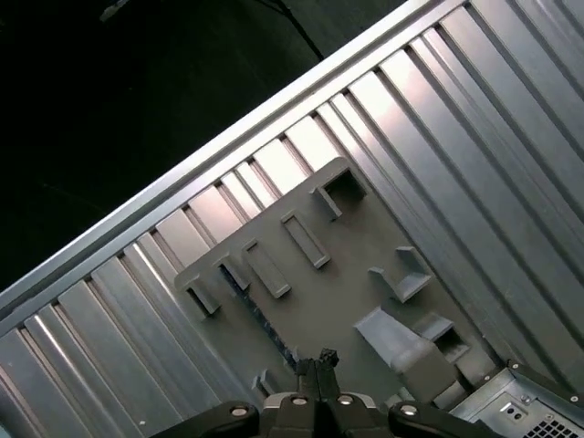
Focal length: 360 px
measured depth of point (x=534, y=318) = 35.9 centimetres
point (x=547, y=241) distance from viewpoint = 36.2 centimetres
point (x=238, y=391) observed depth = 34.9 centimetres
viewer distance to point (x=370, y=244) = 35.3 centimetres
range to point (x=159, y=326) = 35.2 centimetres
point (x=245, y=386) distance from viewpoint = 34.8 centimetres
